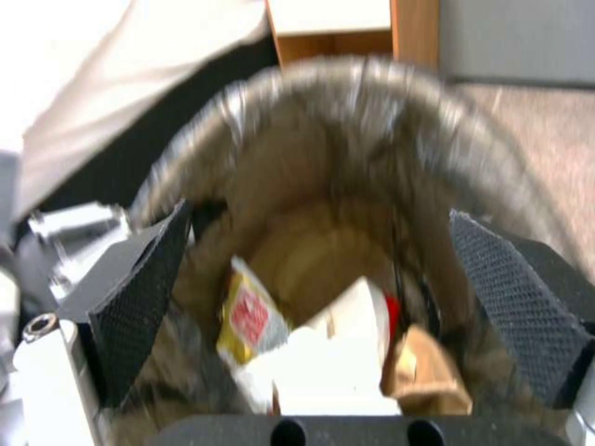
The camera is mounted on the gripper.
Between the spot at pixel (559, 96) and the spot at pixel (70, 62), which is nearer the lens?
the spot at pixel (70, 62)
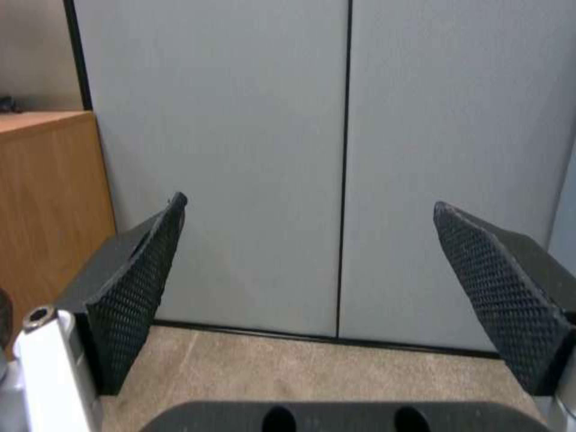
Between the spot at pixel (467, 360) and the spot at pixel (355, 34), which is nearer the lens?
the spot at pixel (355, 34)
